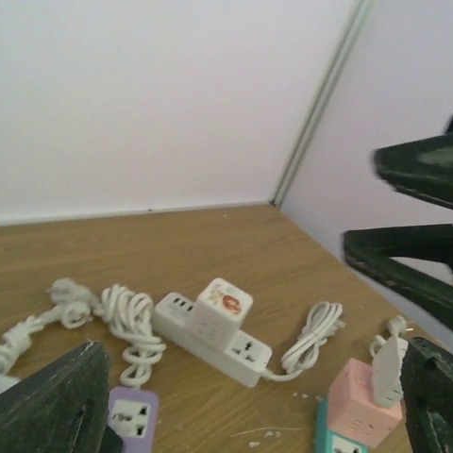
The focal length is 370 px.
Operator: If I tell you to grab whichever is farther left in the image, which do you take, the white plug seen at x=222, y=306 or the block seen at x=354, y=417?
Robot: the white plug
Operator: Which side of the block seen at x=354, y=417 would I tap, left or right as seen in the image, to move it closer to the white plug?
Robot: right
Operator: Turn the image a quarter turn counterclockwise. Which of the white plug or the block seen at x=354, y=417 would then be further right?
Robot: the block
